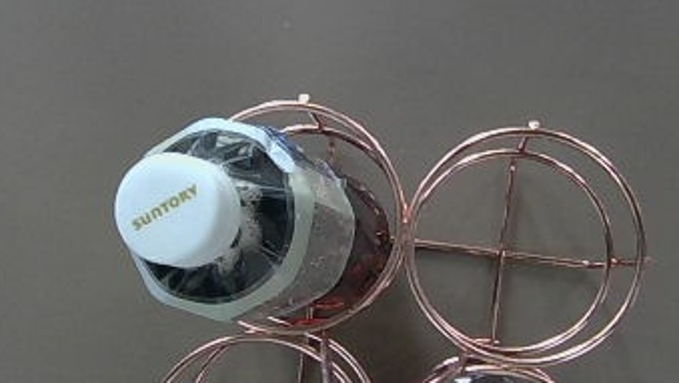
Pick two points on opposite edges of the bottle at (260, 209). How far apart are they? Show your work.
Real size ≈ 6.2 cm
Opposite edges: (195, 311), (301, 148)
Size in the image = √((301 − 195)² + (311 − 148)²) = 194 px
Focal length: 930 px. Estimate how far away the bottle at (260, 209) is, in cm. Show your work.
Distance from the camera = focal length × real size ÷ size in the image = 930 × 6.2 ÷ 194 = 29.7 cm
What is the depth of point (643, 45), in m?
0.452
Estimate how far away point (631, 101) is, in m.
0.451
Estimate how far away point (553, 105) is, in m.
0.454
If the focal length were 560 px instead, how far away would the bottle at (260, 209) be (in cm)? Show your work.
Distance from the camera = focal length × real size ÷ size in the image = 560 × 6.2 ÷ 194 = 17.9 cm
